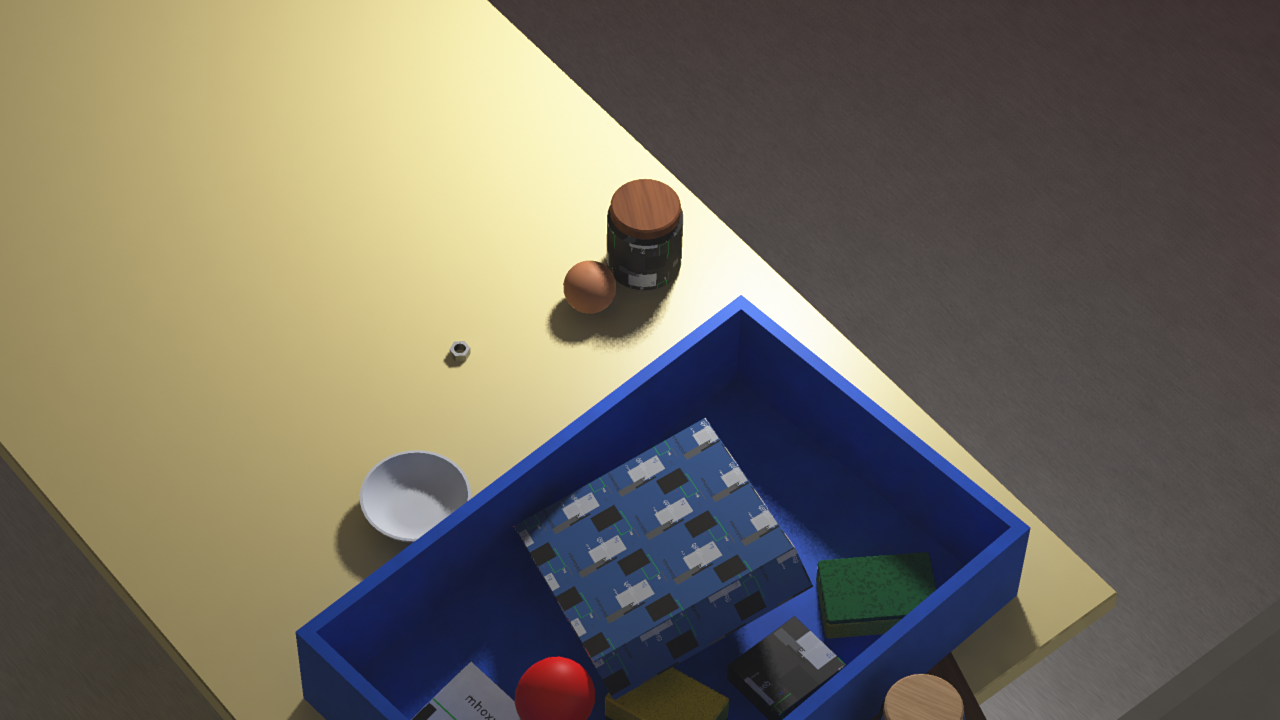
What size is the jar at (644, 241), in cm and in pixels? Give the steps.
True size ≈ 11.9 cm
Opposite edges: (643, 289), (646, 179)
Size in the image = √((646 − 643)² + (289 − 179)²) = 110 px
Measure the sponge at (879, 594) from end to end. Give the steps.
True size ≈ 11.6 cm
Opposite edges: (819, 599), (935, 590)
Size in the image = √((935 − 819)² + (599 − 590)²) = 116 px
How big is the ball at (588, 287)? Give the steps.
True size ≈ 5.6 cm
Opposite edges: (571, 305), (608, 268)
Size in the image = √((608 − 571)² + (305 − 268)²) = 52 px
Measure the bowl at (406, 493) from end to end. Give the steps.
True size ≈ 10.6 cm
Opposite edges: (369, 522), (451, 460)
Size in the image = √((451 − 369)² + (522 − 460)²) = 103 px
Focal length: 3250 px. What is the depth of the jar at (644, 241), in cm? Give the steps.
Depth = focal length × true size / size in the image = 3250 × 11.9 / 110 = 351.6 cm
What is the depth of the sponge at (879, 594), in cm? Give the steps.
Depth = focal length × true size / size in the image = 3250 × 11.6 / 116 = 325.0 cm
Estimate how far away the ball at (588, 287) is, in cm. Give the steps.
Depth = focal length × true size / size in the image = 3250 × 5.6 / 52 = 350.0 cm
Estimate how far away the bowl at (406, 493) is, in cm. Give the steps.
Depth = focal length × true size / size in the image = 3250 × 10.6 / 103 = 334.5 cm
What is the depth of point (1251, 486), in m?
4.38
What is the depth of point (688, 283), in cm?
351.4
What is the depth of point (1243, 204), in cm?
468.2
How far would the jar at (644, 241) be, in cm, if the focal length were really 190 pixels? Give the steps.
Depth = focal length × true size / size in the image = 190 × 11.9 / 110 = 20.6 cm
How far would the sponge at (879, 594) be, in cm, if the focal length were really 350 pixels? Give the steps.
Depth = focal length × true size / size in the image = 350 × 11.6 / 116 = 35.0 cm
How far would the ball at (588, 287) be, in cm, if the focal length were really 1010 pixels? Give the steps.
Depth = focal length × true size / size in the image = 1010 × 5.6 / 52 = 108.8 cm
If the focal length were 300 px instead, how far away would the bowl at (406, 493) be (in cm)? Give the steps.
Depth = focal length × true size / size in the image = 300 × 10.6 / 103 = 30.9 cm
